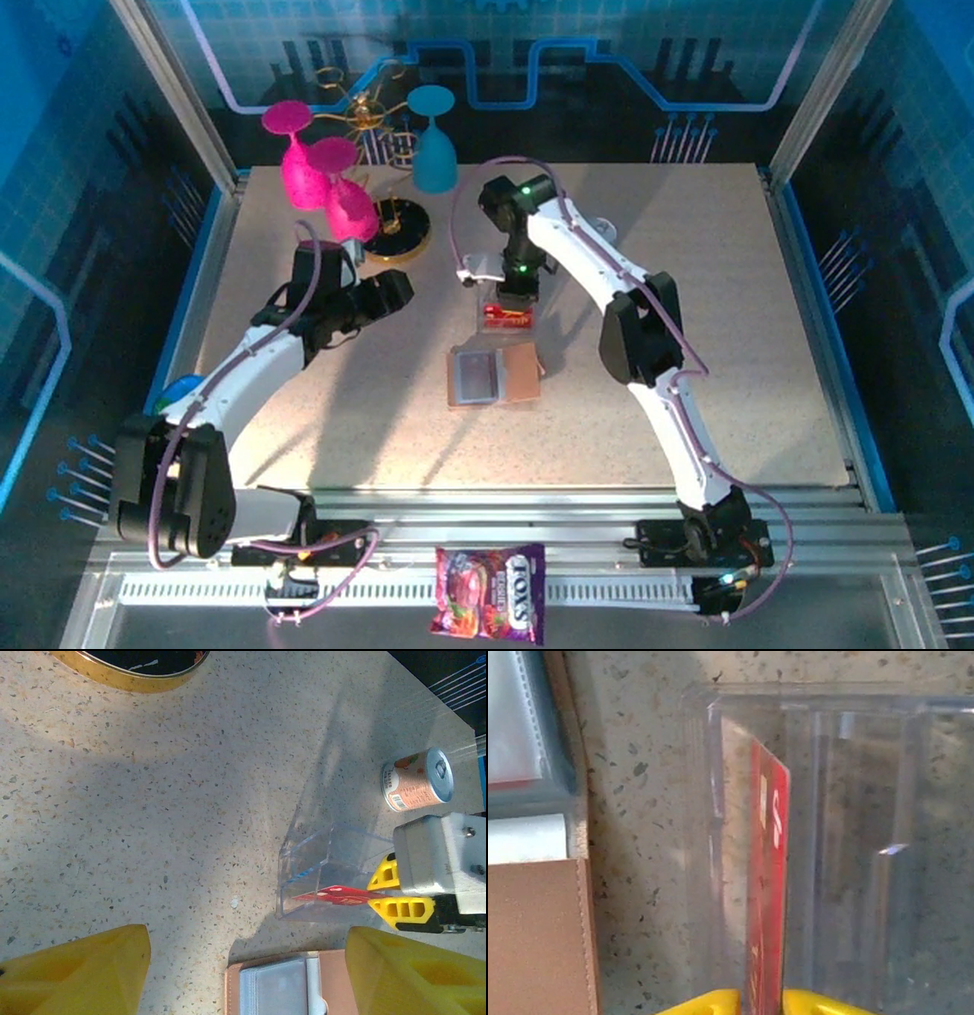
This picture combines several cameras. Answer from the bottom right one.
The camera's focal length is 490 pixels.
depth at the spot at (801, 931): 15.2 cm.
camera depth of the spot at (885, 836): 13.8 cm.
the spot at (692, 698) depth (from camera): 13.5 cm.
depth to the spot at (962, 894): 14.0 cm.
